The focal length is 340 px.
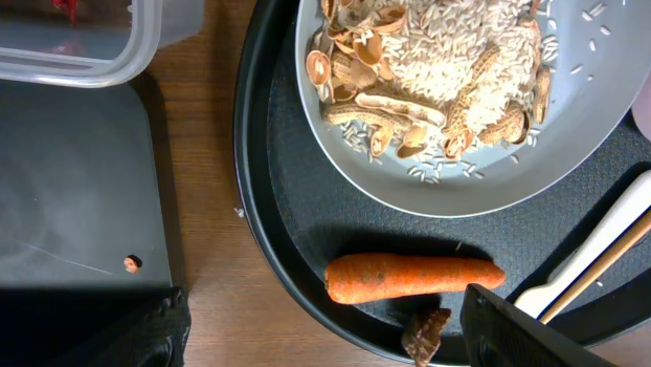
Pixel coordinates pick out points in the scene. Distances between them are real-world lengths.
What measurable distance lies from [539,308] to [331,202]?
0.193 meters

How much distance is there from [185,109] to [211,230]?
3.17 inches

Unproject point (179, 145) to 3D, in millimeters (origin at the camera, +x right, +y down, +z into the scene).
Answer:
(-87, -23, 202)

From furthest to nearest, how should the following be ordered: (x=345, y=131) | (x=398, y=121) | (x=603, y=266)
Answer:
(x=603, y=266) > (x=345, y=131) > (x=398, y=121)

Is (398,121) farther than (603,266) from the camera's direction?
No

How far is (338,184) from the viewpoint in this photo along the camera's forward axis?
21.6 cm

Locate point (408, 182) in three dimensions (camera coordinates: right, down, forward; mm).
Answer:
(52, 0, 214)

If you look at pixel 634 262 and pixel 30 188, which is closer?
pixel 30 188

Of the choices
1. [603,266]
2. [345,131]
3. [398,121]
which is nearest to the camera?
[398,121]

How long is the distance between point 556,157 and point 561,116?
2.5 cm

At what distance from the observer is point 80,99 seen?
0.185m

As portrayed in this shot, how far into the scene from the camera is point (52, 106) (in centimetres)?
18.5

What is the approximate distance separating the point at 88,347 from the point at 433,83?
16.5cm

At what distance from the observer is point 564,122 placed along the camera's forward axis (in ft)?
0.665

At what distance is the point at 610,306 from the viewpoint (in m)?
0.271

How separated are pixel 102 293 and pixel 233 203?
0.119m

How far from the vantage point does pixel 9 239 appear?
0.216m

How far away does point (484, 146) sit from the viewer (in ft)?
0.683

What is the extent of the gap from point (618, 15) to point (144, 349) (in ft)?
0.826

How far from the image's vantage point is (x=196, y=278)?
243 millimetres

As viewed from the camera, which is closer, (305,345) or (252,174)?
(252,174)

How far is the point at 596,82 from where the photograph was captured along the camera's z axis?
0.192m

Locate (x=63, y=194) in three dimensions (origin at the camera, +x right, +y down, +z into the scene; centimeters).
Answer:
(-16.0, 0.7, 20.6)
